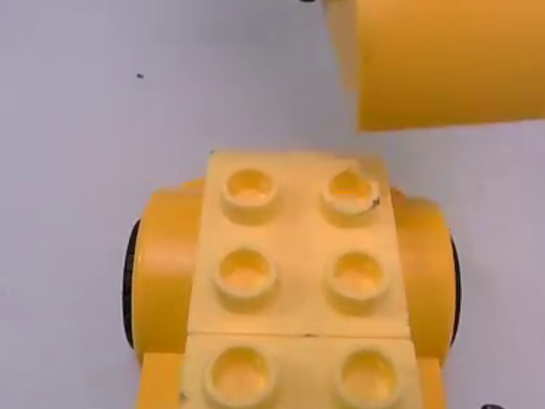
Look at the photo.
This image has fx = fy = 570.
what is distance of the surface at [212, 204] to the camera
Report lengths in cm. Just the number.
9.3

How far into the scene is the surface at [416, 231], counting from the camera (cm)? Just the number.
10.1

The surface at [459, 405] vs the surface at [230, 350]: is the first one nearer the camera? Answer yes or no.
no

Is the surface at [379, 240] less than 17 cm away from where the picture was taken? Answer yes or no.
yes

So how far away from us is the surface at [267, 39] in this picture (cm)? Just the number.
20.1

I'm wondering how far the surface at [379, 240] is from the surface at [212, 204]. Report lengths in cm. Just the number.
2.8

